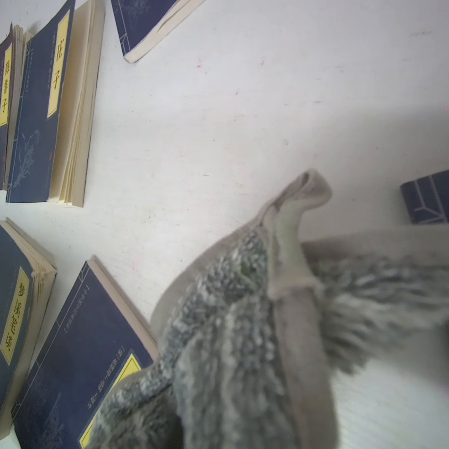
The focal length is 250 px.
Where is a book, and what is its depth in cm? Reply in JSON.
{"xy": [19, 275], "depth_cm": 26.5}
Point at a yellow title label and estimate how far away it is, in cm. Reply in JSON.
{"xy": [14, 320], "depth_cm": 26.5}
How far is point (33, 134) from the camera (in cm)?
26.5
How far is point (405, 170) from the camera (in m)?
0.124
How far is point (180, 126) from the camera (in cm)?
19.0
